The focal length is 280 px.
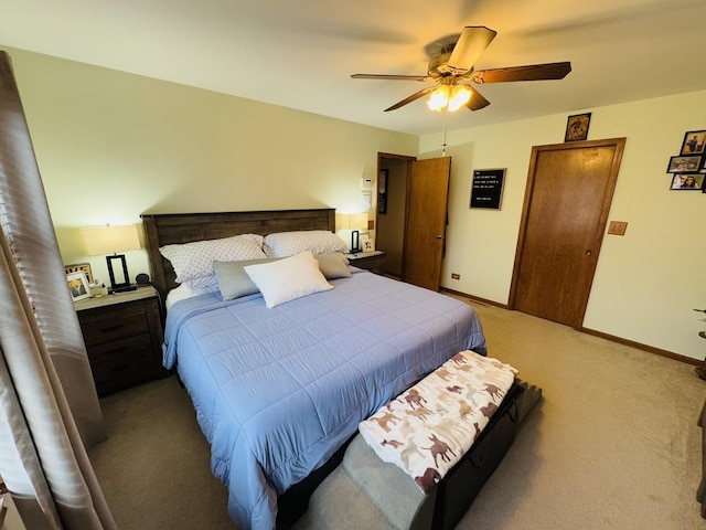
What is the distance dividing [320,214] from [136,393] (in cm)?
232

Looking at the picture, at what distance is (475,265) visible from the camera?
391cm

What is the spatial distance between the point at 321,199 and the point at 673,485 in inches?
134

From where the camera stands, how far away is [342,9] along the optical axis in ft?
4.39

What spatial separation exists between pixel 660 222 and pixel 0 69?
445 centimetres

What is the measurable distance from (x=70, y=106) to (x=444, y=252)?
13.4 feet

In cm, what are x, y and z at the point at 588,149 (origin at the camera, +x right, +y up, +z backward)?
(241, 118, -286)

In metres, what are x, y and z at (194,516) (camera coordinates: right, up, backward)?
(-0.74, -1.18, -1.31)

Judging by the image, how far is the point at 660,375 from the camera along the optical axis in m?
2.34

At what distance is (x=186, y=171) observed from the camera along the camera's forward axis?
244cm

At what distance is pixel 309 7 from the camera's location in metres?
1.33

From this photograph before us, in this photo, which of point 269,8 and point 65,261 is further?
point 65,261

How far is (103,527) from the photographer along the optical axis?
3.00 feet

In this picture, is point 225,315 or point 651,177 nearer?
point 225,315

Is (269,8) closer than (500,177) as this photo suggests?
Yes

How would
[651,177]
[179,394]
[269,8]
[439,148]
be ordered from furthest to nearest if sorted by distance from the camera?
[439,148] → [651,177] → [179,394] → [269,8]

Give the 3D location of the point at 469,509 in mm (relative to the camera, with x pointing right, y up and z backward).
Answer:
(563, -1183, -1351)

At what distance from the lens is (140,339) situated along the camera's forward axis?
2.07 meters

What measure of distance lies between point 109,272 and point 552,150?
14.3 ft

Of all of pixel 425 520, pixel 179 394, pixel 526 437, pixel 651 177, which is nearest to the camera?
pixel 425 520

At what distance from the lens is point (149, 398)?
2.03m

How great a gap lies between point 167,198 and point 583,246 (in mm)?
4113

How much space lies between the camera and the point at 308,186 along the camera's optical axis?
3.20m
